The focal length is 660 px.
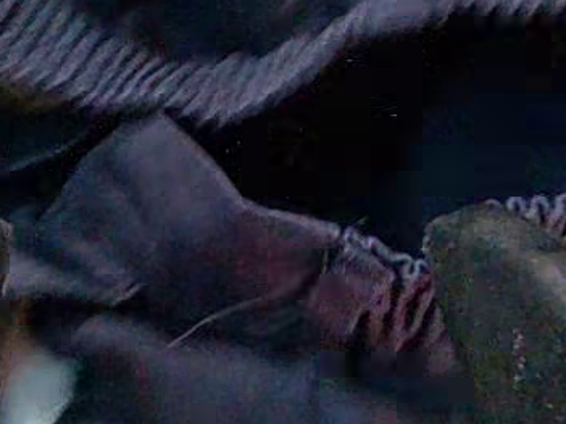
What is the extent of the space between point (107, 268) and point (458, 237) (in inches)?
2.29

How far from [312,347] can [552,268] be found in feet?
0.149

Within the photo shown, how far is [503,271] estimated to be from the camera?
0.266 ft

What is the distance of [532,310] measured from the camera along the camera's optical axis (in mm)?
75

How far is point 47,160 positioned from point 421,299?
0.073 m

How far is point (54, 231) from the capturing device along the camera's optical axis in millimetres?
115

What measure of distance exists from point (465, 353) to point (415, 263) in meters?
0.020

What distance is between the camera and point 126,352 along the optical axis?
0.106m

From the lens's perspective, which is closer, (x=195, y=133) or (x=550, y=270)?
(x=550, y=270)

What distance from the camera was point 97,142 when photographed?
118 millimetres

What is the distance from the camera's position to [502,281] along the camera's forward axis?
8.1 cm

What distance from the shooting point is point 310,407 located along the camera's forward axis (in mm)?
106

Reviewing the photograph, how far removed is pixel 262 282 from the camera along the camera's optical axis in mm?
109

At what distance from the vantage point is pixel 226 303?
11.0 cm

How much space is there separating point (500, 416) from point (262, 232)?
4.5 cm

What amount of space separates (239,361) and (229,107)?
45 mm

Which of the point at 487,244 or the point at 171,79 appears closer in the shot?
the point at 487,244

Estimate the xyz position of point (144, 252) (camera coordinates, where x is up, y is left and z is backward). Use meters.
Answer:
(-0.007, 0.024, -0.111)

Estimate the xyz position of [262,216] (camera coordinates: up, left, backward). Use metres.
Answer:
(-0.001, 0.004, -0.107)

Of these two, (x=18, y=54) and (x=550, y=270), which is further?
(x=18, y=54)

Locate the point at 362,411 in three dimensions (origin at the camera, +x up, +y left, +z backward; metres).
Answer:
(-0.032, -0.012, -0.106)
